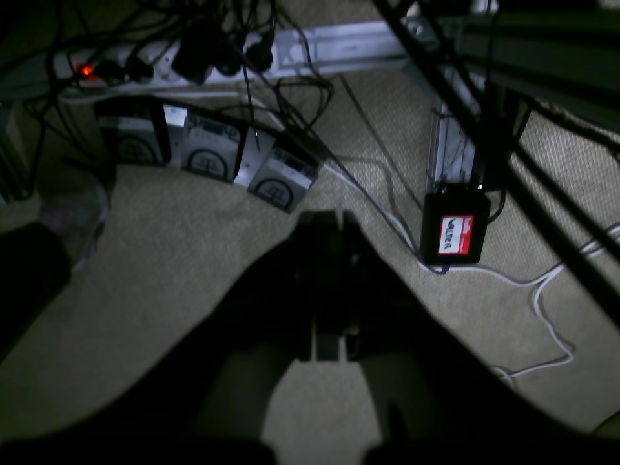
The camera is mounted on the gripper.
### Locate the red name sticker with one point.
(454, 233)

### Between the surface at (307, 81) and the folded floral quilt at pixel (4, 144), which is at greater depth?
I can't see the folded floral quilt here.

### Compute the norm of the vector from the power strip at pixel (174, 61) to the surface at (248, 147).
approx 17.6 cm

